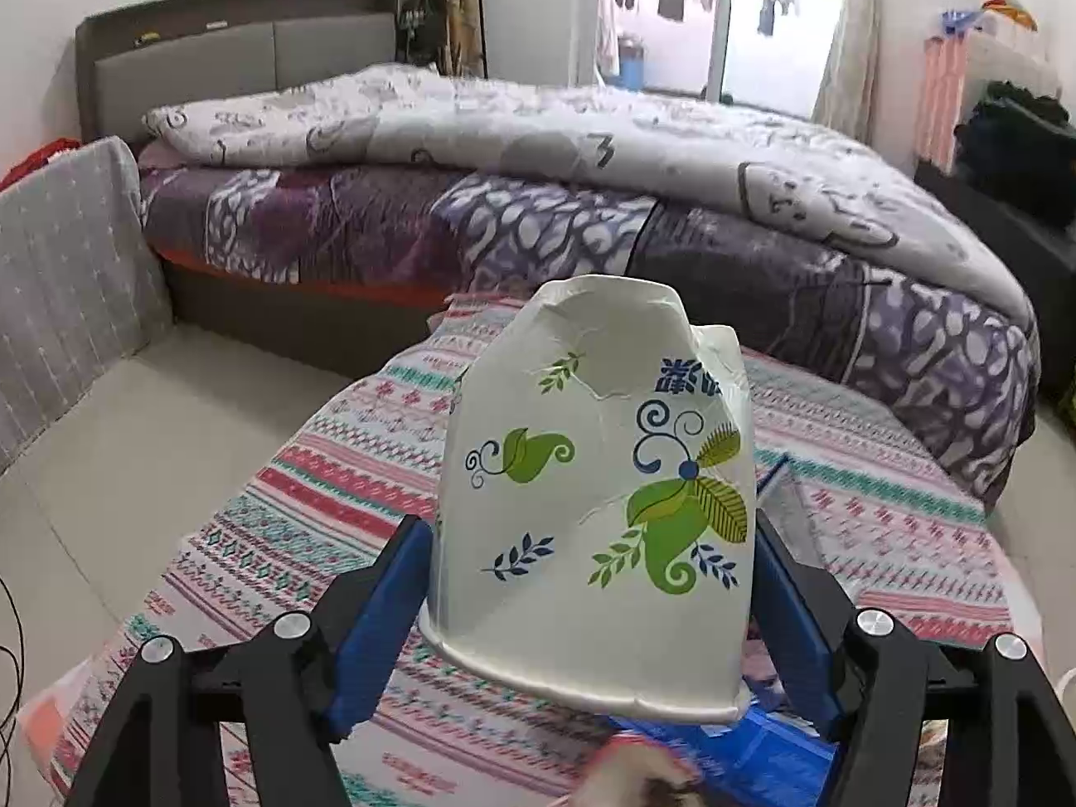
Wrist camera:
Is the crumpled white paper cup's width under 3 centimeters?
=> No
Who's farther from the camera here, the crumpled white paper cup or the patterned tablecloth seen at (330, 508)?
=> patterned tablecloth
